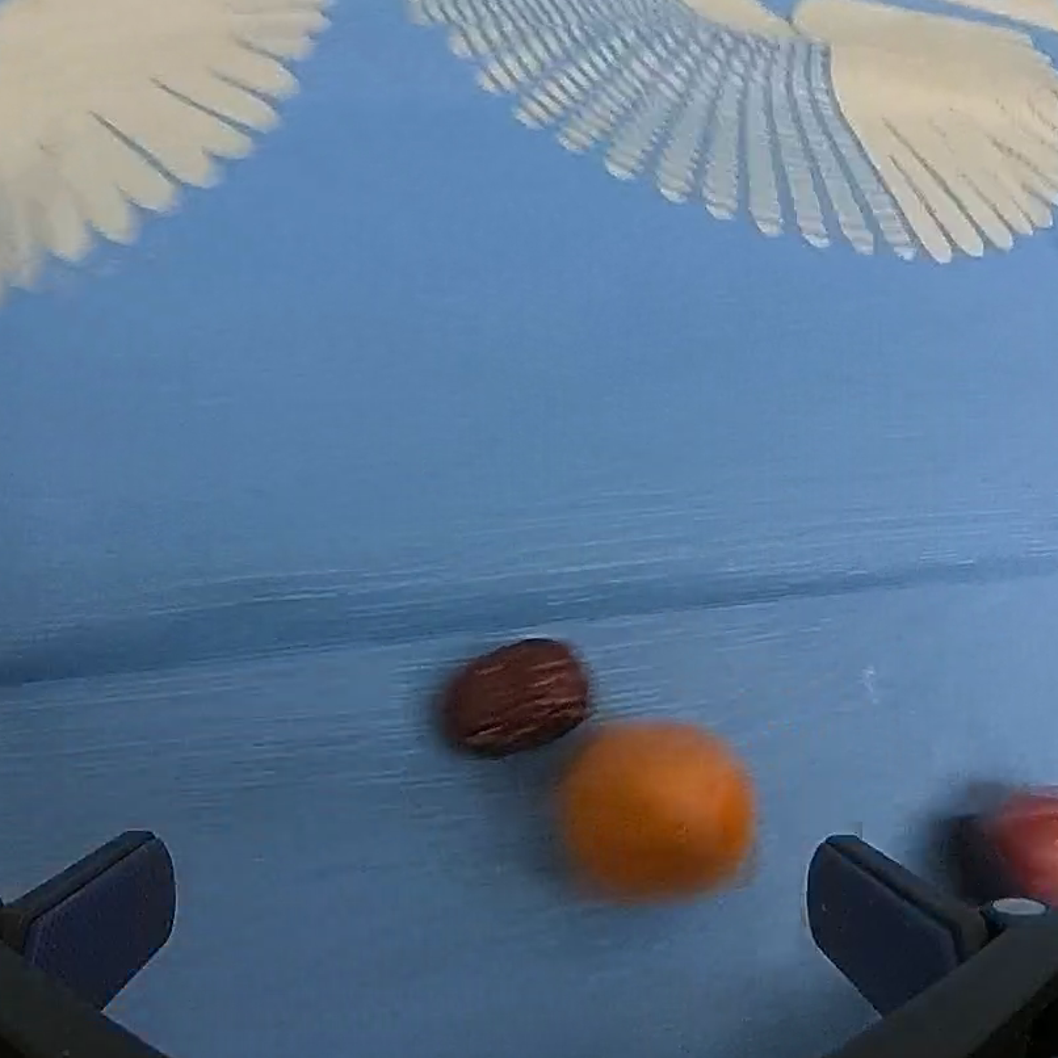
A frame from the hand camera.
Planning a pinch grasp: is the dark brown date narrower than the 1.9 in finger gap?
yes

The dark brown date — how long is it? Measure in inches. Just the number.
1.3

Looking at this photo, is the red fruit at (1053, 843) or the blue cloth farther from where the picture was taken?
blue cloth

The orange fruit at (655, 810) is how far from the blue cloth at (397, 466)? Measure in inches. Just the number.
4.0

